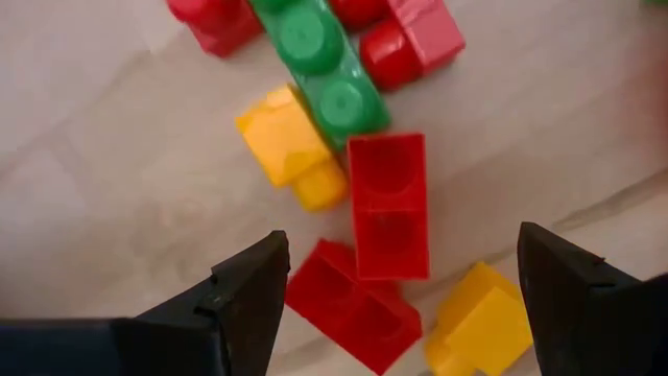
The maximum extent of the red two-stud block located at <386, 205> is roughly 6.3 centimetres.
The red two-stud block located at <386, 205> is roughly 3.2 centimetres across.
Seen from the camera, the yellow block located at <289, 147> lies at a depth of 15.3 centimetres.
In camera coordinates, the red two-stud block located at <386, 205> has a depth of 14.6 centimetres.
